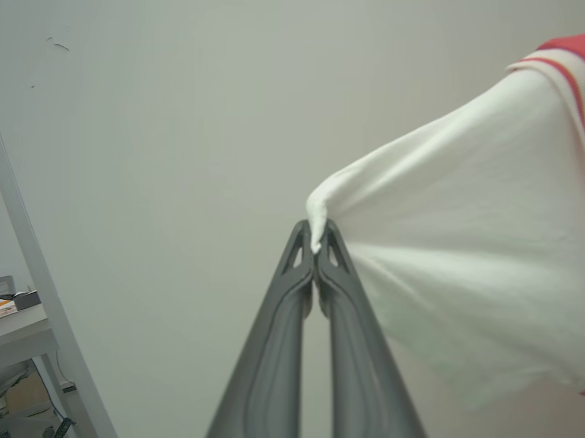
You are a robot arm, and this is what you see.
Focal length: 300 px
Camera distance of pixel (x=226, y=264)?
14.6 inches
Estimate the camera's range to pixel (x=39, y=137).
13.6 inches
checking depth order, pixel (x=164, y=392) or pixel (x=290, y=79) nearer the camera?
Pixel (x=290, y=79)
